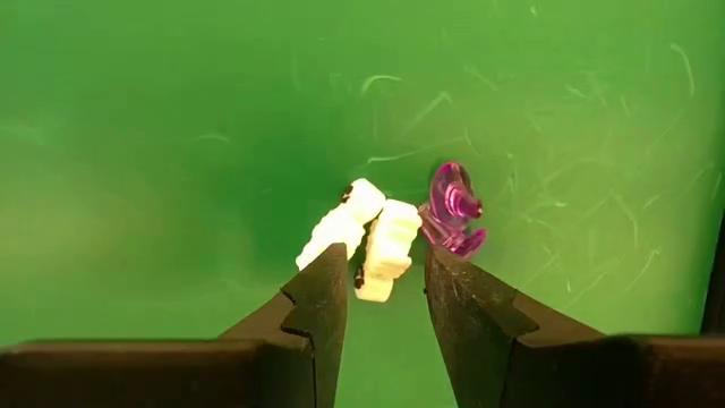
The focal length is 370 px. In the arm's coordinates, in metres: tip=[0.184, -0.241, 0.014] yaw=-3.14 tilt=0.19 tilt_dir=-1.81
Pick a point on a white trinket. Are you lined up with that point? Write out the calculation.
White trinket: at (383, 252)
Going straight down, the gripper lands at: (392, 255)
Gap right in the picture ≈ -0.003 m
Gap up in the picture ≈ 0.002 m
Picture right, in the arm's axes = (cos(yaw), sin(yaw)) = (cos(-3.14), sin(-3.14)) = (-1.000, -0.002)
Picture up, in the arm's axes = (-sin(yaw), cos(yaw)) = (0.002, -1.000)
Move = gap right · picture right + gap up · picture up = -0.003 · (-1.000, -0.002) + 0.002 · (0.002, -1.000) = (0.003, -0.002) m
Target = tip + move = (0.184, -0.241) + (0.003, -0.002) = (0.187, -0.243) m
Distance to move = √(0.003² + (-0.002)²) = 0.004 m
Lined up (within 0.02 m)? 0.004 < 0.02, so yes
